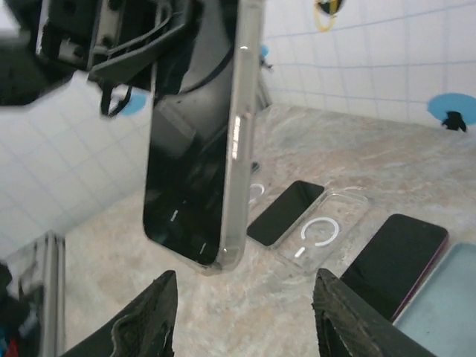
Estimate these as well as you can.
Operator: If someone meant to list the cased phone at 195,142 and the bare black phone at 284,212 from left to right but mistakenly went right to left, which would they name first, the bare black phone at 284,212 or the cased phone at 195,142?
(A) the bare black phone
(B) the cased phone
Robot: A
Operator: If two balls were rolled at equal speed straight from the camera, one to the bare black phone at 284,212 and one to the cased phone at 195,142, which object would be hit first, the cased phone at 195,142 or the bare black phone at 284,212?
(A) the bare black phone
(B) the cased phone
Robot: B
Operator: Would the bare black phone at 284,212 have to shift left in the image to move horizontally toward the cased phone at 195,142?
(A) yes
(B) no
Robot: A
